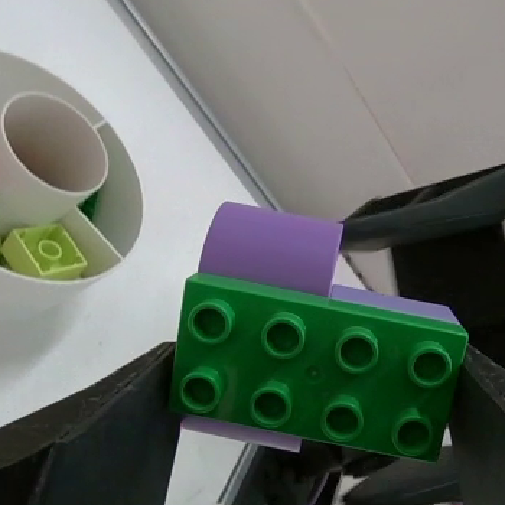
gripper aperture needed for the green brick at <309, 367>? 3.2 cm
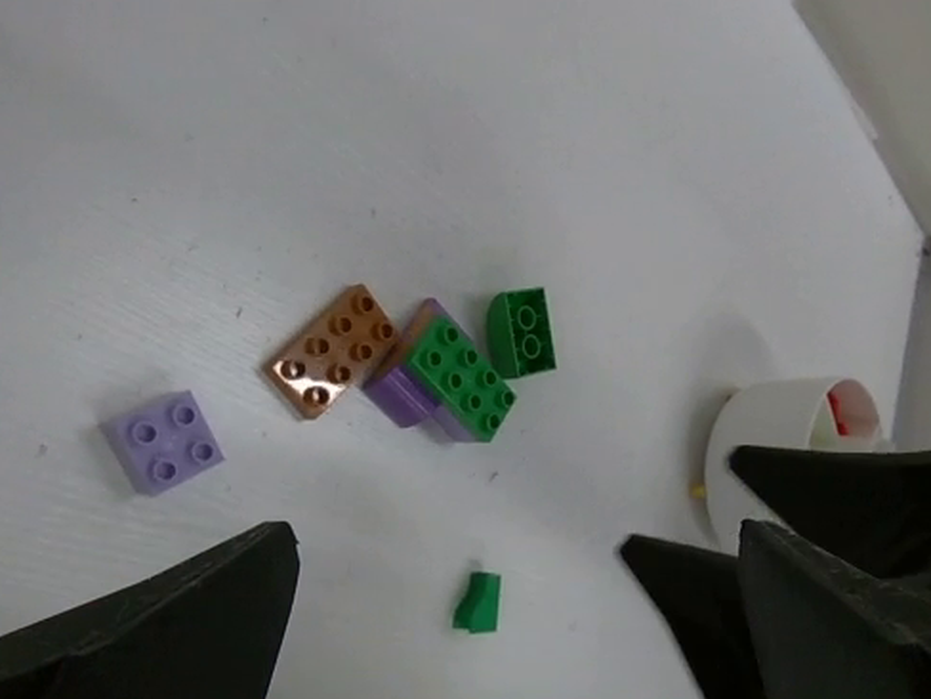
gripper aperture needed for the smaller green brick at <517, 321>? 3.7 cm
